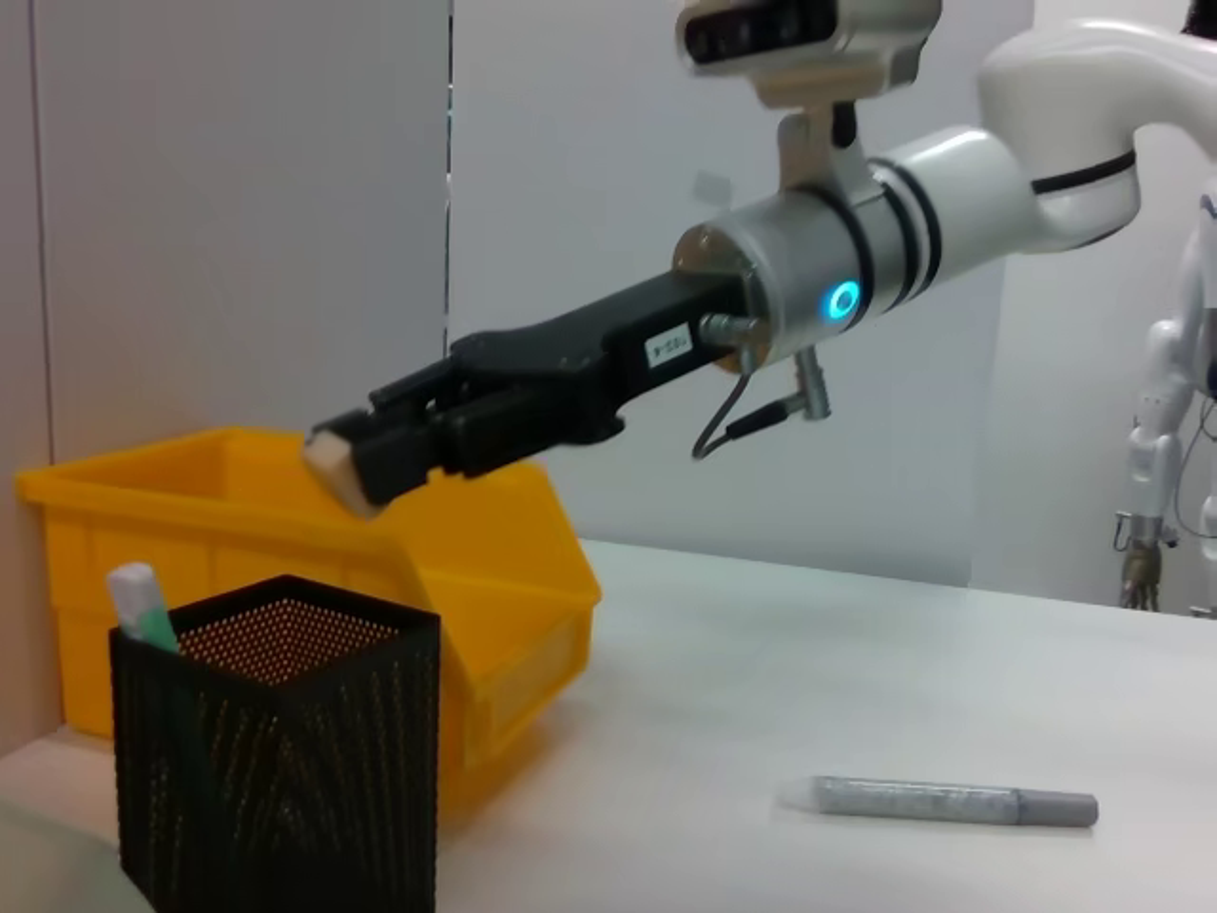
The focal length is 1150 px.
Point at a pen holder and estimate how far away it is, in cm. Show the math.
Position in the image: (276, 746)
Endpoints: (115, 744), (436, 744)
Span in the image = 436 − 115 = 321 px
True span ≈ 9.7 cm
Distance = focal length × true span / span in the image = 1150 × 9.7 / 321 = 34.8 cm
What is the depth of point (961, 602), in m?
0.771
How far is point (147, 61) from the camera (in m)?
0.544
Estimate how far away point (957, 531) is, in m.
0.830
